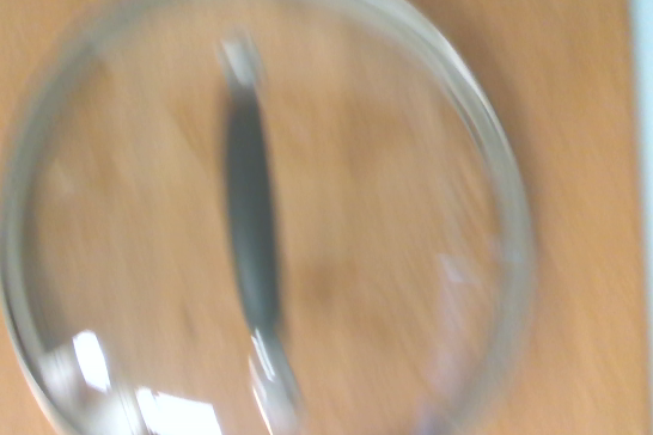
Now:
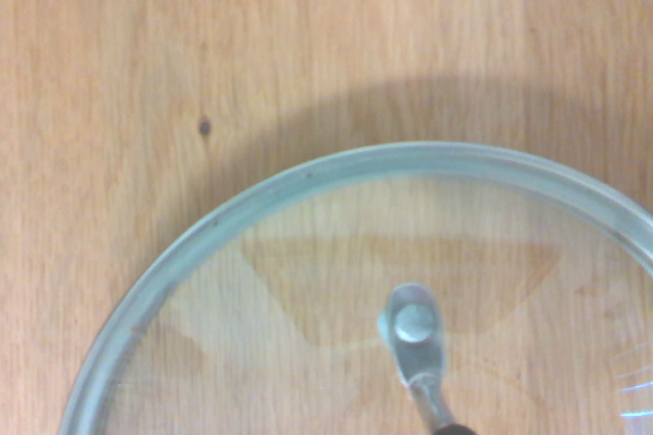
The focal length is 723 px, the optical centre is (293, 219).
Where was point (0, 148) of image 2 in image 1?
[8, 6]
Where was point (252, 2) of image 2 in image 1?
out of view
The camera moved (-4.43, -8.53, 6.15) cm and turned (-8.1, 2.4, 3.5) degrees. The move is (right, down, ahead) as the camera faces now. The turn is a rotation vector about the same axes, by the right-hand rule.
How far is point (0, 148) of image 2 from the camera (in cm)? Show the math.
Same point in image 1: (8, 6)
Lens distortion: small
With the camera's turn undone = (8, 6) rotated by (8.1, -2.4, -3.5) degrees = (-61, -95)
Shift in y = -95 − 148 = -243 px
Pixels from centre = -95 − 219 = -314 px
Depth = (focal length × move down − pixels from centre × move ahead) ÷ shift = (723 × (-8.53) − (-314) × 6.15) ÷ (-243) = (-6167.19 − (-1931.1)) ÷ (-243) = -4236.09 ÷ (-243) = 17.4 cm
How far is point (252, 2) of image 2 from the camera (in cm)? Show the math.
Same point in image 1: out of view, so can't triangulate
Depth by eye ≈ 17.8 cm
